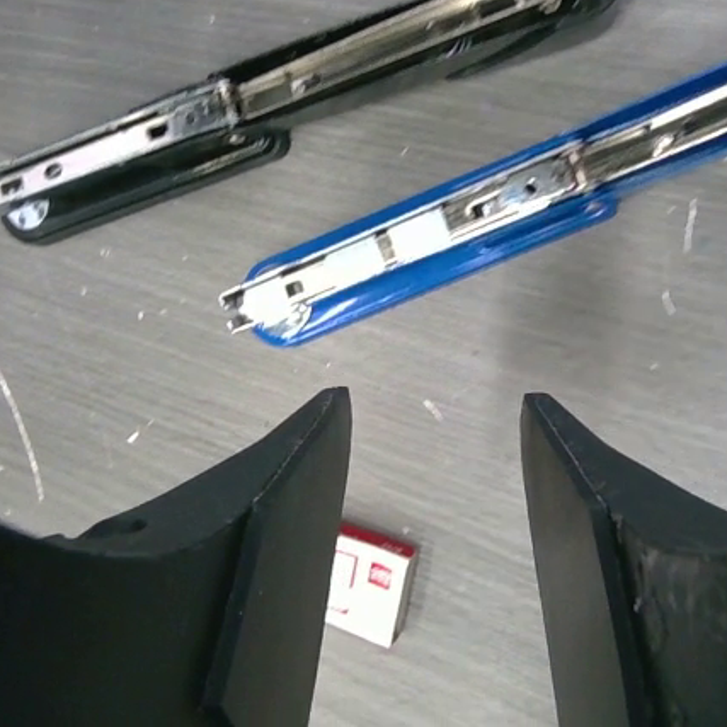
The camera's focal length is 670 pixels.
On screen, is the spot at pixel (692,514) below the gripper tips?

Yes.

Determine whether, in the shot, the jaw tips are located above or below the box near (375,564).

In the shot, the jaw tips are above the box near (375,564).

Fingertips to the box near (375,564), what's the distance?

13.7 cm away.

